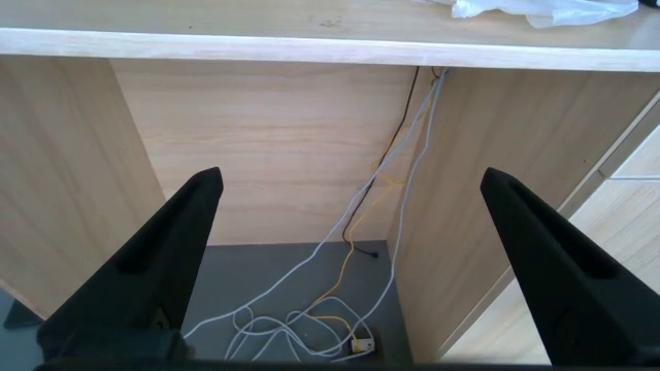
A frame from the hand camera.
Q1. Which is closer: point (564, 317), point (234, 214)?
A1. point (564, 317)

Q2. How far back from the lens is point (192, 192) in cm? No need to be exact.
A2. 11

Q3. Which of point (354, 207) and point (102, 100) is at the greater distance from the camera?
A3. point (354, 207)

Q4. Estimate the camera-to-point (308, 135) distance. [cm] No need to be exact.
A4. 83

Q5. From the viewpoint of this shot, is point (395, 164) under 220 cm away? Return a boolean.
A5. true

